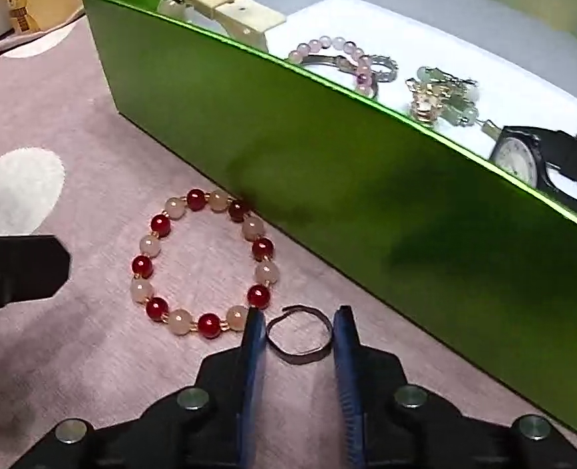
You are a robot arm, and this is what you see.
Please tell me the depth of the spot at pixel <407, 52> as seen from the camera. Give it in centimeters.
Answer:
23.0 centimeters.
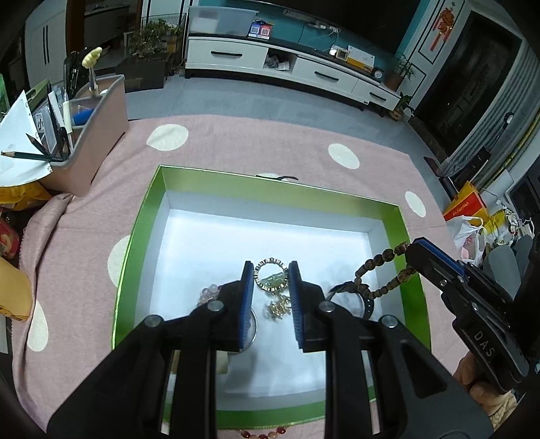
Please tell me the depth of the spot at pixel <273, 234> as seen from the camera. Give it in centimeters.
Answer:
24.3 centimeters.
